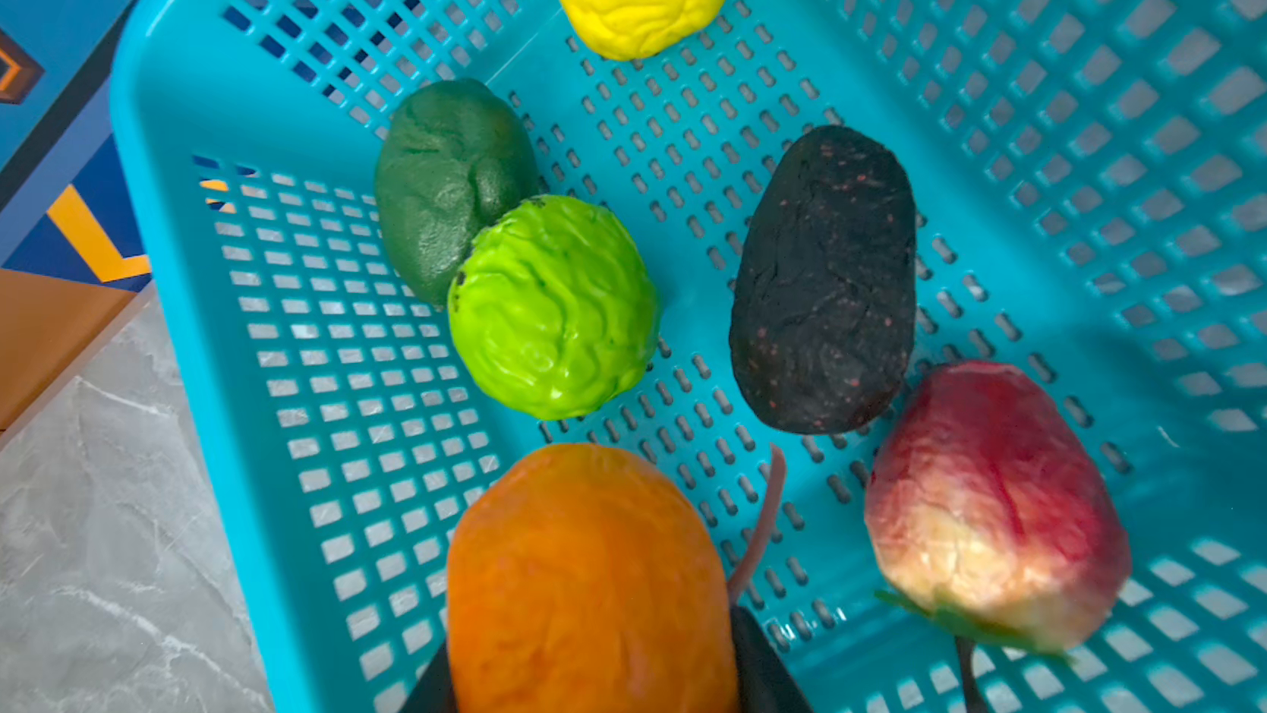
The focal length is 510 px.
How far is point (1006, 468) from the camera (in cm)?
12.9
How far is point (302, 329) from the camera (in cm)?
19.4
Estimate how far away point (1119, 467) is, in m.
0.155
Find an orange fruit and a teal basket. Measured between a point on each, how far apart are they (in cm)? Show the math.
Orange fruit: pixel (592, 662), depth: about 6.6 cm
Teal basket: pixel (1093, 64), depth: about 11.9 cm
Difference across the image: about 15.3 cm
Depth difference = 11.9 - 6.6 = 5.3 cm
Total distance = sqrt(difference across the image^2 + depth difference^2) = sqrt(15.3^2 + 5.3^2) = 16.2 cm
